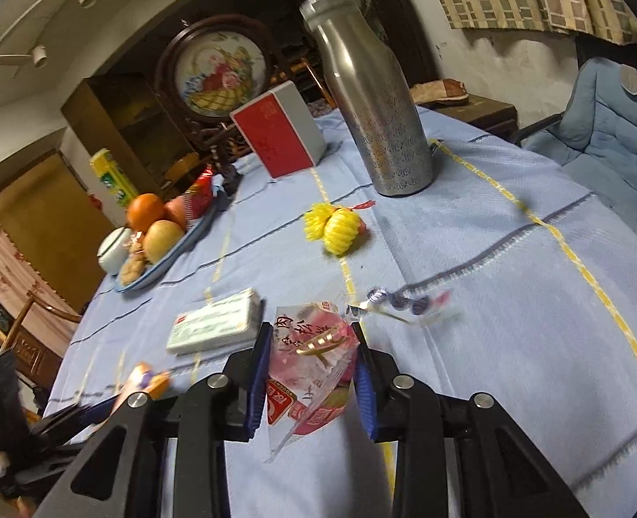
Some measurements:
(1) How far off is the point at (516, 249) from whoever took this picture? A rough figure will do. Use a full sentence.
Solution: In this image, the depth of the point at (516, 249) is roughly 15 centimeters.
(2) I want to know how far the point at (225, 153) is from the camera. A rough figure will do. Use a full sentence.
Solution: The camera is separated from the point at (225, 153) by 53 centimeters.
(3) What distance is there between the point at (187, 86) and the point at (419, 220)? A rough figure will do. Use a full sentence.
Solution: The actual distance between the point at (187, 86) and the point at (419, 220) is close to 51 centimeters.
